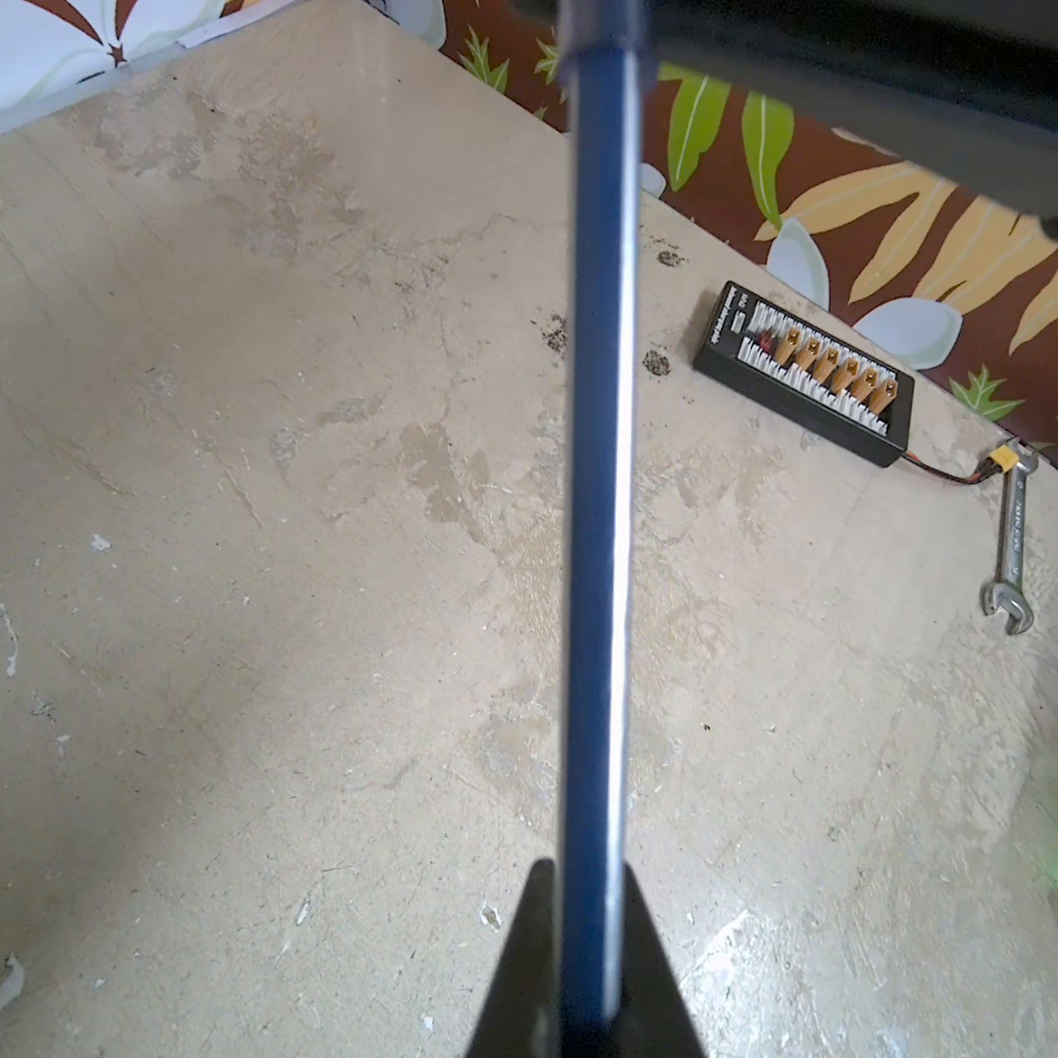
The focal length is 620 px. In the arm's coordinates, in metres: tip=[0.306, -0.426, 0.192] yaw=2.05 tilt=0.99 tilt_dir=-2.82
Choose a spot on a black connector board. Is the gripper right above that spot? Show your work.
Black connector board: pixel (745, 356)
Going straight down, the gripper lands at: (478, 913)
Gap right in the picture ≈ 0.144 m
Gap up in the picture ≈ 0.285 m
Picture right, in the arm's axes = (cos(yaw), sin(yaw)) = (cos(2.05), sin(2.05)) = (-0.461, 0.887)
Picture up, in the arm's axes = (-sin(yaw), cos(yaw)) = (-0.887, -0.461)
Move = gap right × picture right + gap up × picture up = 0.144 × (-0.461, 0.887) + 0.285 × (-0.887, -0.461) = (-0.319, -0.004) m
Target = tip + move = (0.306, -0.426) + (-0.319, -0.004) = (-0.013, -0.430) m
Length of the move = √((-0.319)² + (-0.004)²) = 0.319 m
Lined up (within 0.02 m)? 0.319 ≥ 0.02, so no
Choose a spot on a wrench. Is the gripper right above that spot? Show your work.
Wrench: pixel (1004, 598)
Going straight down, the gripper lands at: (478, 913)
Gap right in the picture ≈ 0.306 m
Gap up in the picture ≈ 0.155 m
Picture right, in the arm's axes = (cos(yaw), sin(yaw)) = (cos(2.05), sin(2.05)) = (-0.461, 0.887)
Picture up, in the arm's axes = (-sin(yaw), cos(yaw)) = (-0.887, -0.461)
Move = gap right × picture right + gap up × picture up = 0.306 × (-0.461, 0.887) + 0.155 × (-0.887, -0.461) = (-0.279, 0.200) m
Target = tip + move = (0.306, -0.426) + (-0.279, 0.200) = (0.027, -0.226) m
Length of the move = √((-0.279)² + 0.200²) = 0.343 m
Lined up (within 0.02 m)? 0.343 ≥ 0.02, so no
